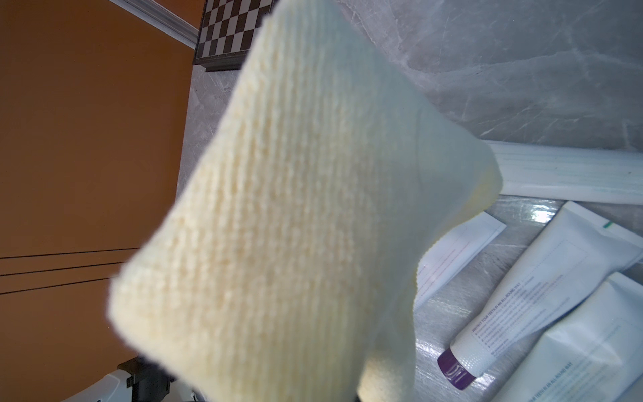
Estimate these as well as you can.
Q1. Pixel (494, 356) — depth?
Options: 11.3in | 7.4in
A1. 7.4in

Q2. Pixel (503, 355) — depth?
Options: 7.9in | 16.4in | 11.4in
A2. 7.9in

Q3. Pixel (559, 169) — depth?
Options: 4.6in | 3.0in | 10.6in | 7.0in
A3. 7.0in

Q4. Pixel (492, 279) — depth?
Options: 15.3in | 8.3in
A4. 8.3in

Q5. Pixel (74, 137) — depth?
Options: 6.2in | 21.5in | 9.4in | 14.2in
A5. 21.5in

